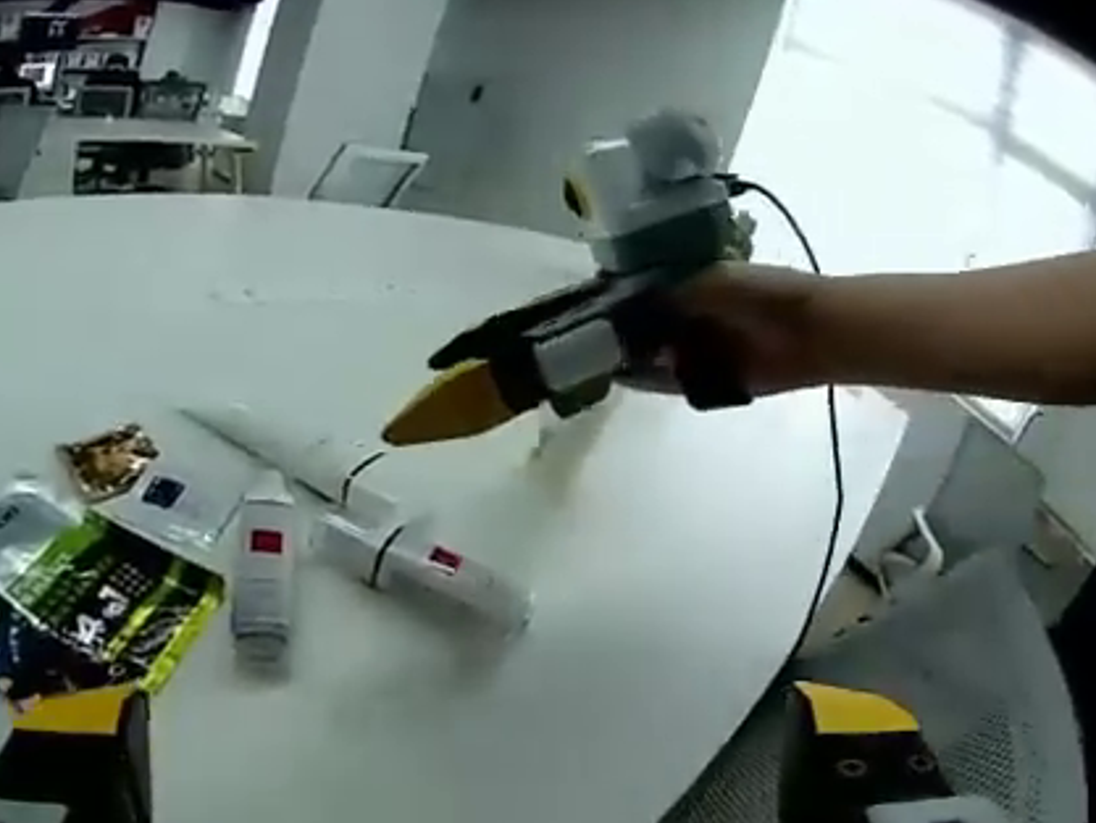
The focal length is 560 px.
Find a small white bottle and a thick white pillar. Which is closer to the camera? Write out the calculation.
Small white bottle: pixel (392, 558), depth: about 27.7 cm
Thick white pillar: pixel (329, 72), depth: about 232.8 cm
Comparison: 27.7 < 232.8
Closer: small white bottle
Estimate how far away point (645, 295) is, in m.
0.225
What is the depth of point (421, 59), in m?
2.589
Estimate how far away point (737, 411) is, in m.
0.737
